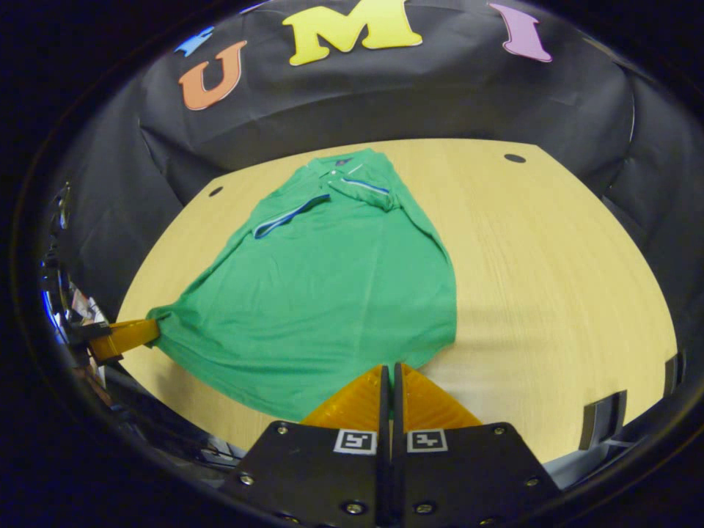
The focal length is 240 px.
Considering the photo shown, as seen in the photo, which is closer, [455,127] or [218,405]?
[218,405]

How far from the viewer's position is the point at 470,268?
252mm

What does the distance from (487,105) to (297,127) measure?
543 millimetres

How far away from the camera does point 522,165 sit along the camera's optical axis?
384 mm

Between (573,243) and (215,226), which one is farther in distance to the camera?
(215,226)

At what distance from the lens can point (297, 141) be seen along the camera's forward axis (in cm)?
61.7

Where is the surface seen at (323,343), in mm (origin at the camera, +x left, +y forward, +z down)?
(32, 232, 93)

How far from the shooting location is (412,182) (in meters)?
0.400

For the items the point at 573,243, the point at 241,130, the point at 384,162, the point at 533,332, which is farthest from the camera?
the point at 241,130

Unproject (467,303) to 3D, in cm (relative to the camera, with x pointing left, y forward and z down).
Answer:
(-12.1, 22.3, 4.8)

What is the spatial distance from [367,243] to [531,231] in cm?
24.2

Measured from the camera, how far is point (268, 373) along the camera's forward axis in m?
0.218

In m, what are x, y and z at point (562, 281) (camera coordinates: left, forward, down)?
(-0.255, 0.201, 0.022)

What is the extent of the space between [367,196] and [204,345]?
355mm

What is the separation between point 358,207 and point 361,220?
36mm

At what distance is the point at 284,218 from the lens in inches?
15.02

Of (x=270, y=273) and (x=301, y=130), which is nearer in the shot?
(x=270, y=273)

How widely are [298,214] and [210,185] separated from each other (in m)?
0.595

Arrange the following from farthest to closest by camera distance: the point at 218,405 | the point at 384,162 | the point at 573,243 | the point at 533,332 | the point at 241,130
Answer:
the point at 241,130 → the point at 384,162 → the point at 573,243 → the point at 218,405 → the point at 533,332

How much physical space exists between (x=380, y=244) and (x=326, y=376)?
0.640 ft

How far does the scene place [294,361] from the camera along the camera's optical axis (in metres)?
0.223

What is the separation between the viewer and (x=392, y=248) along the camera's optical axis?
0.297m

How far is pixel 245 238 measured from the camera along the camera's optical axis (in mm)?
385
